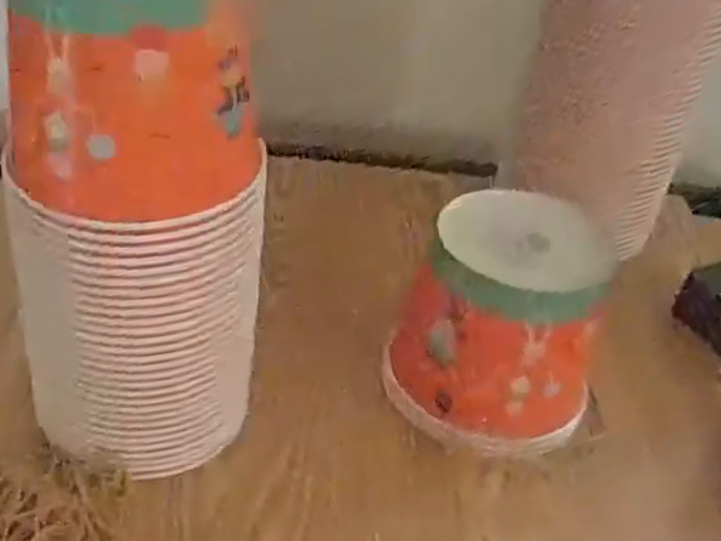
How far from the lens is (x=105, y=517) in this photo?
0.56 metres

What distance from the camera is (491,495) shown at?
64.3 cm

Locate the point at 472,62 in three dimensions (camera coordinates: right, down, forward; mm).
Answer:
(121, -229, 979)

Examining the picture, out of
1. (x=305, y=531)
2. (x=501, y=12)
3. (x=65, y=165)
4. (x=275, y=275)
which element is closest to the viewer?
(x=65, y=165)

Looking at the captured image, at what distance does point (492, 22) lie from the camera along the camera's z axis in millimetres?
965

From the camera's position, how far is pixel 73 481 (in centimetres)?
57.2

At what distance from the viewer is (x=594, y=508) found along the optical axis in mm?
655

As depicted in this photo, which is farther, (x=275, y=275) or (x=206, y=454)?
(x=275, y=275)

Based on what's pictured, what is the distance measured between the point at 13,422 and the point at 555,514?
0.40m

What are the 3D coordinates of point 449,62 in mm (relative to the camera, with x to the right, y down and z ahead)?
(97, -230, 984)

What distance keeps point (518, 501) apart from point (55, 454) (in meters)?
0.34

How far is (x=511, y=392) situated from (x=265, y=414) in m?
0.19

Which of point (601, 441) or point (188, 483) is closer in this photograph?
point (188, 483)

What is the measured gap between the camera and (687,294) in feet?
2.77

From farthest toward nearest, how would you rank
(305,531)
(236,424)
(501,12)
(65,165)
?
(501,12) → (236,424) → (305,531) → (65,165)

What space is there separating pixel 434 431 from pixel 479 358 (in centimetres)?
6.9

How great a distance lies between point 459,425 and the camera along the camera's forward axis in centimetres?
65.7

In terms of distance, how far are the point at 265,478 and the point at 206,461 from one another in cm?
4.5

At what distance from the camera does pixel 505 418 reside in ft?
2.17

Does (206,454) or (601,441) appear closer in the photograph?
(206,454)

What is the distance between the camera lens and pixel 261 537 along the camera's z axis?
583 millimetres

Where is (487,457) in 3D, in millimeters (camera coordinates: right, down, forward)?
(95, 142, 669)

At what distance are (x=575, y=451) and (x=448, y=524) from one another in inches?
5.21
